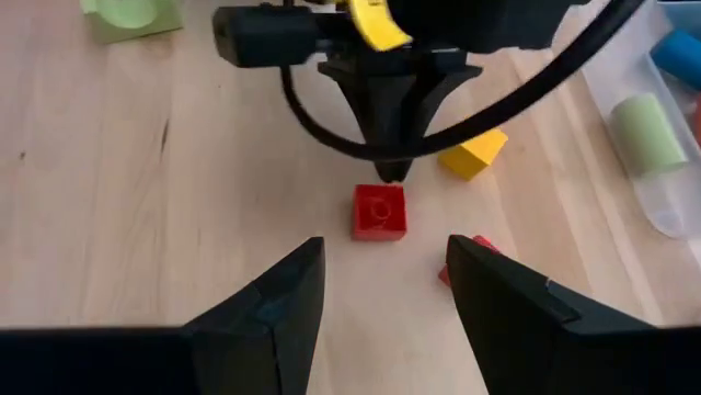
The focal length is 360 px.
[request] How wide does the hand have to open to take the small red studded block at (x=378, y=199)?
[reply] Best guess: 3.3 centimetres.
